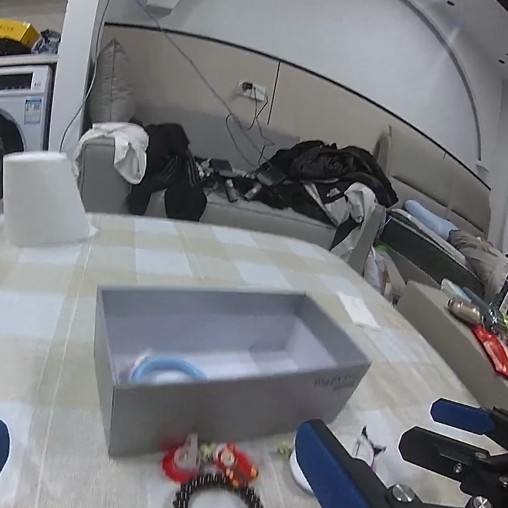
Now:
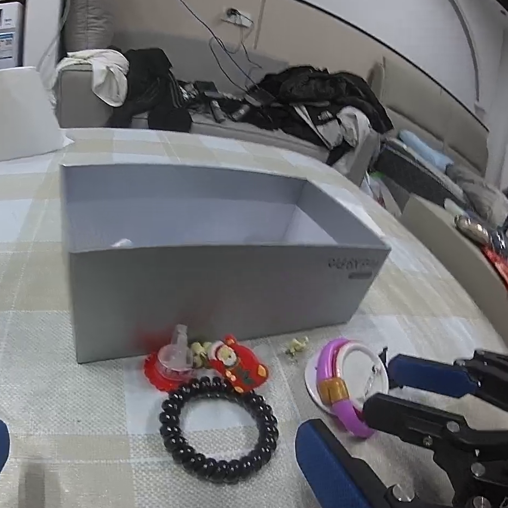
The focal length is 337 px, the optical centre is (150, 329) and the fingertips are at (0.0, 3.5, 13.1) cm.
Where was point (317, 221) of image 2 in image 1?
[312, 332]
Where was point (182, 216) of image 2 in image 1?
[198, 332]
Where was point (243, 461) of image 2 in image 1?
out of view
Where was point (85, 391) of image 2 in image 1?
[115, 479]
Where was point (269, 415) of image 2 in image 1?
[257, 504]
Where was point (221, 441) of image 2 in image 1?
out of view
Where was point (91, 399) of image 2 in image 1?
[119, 486]
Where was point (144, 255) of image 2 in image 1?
[169, 388]
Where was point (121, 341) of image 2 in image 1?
[145, 444]
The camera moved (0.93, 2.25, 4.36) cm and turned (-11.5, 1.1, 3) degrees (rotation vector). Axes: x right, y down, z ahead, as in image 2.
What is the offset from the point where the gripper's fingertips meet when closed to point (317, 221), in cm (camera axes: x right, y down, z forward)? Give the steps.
In image 1: (312, 332)
Lens distortion: too large to triangulate
Estimated depth ≈ 21.8 cm
Right of the camera ≈ 12.3 cm
Down from the camera ≈ -8.0 cm
From the fingertips = (right, down, depth) − fingertips = (12.3, -8.0, 21.8) − (0.0, 3.5, 13.1) = (12.3, -11.5, 8.7) cm
Is that point where the fingertips would close? no
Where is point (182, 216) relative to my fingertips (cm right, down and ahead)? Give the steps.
In image 1: (198, 332)
Lens distortion: too large to triangulate
Estimated depth ≈ 22.1 cm
Right of the camera ≈ 2.2 cm
Down from the camera ≈ -7.7 cm
From the fingertips = (right, down, depth) − fingertips = (2.2, -7.7, 22.1) − (0.0, 3.5, 13.1) = (2.2, -11.2, 9.0) cm
Is that point where the fingertips would close? no
